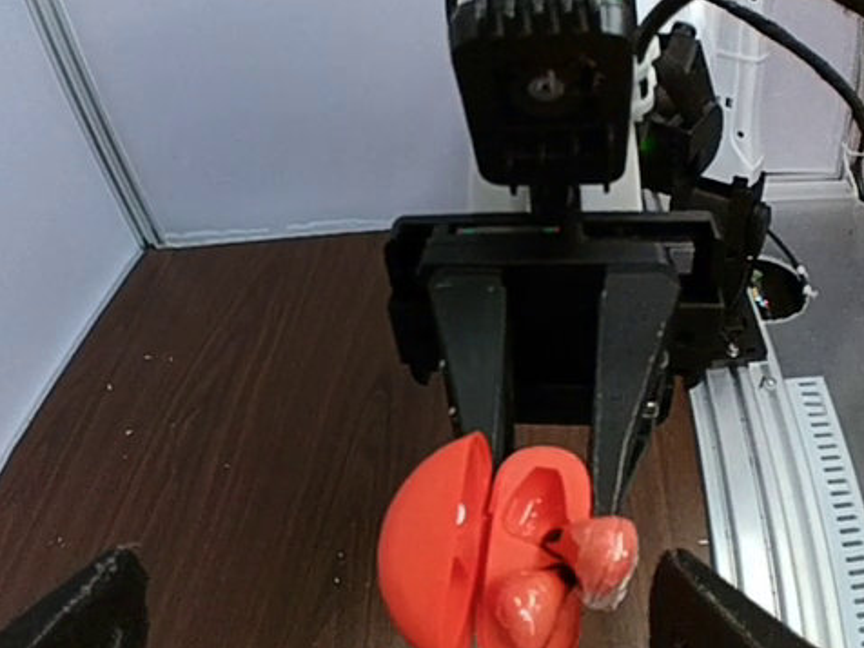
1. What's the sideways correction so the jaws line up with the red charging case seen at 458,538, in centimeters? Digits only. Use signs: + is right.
1.1
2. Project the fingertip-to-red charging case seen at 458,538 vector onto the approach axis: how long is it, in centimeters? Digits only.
1.2
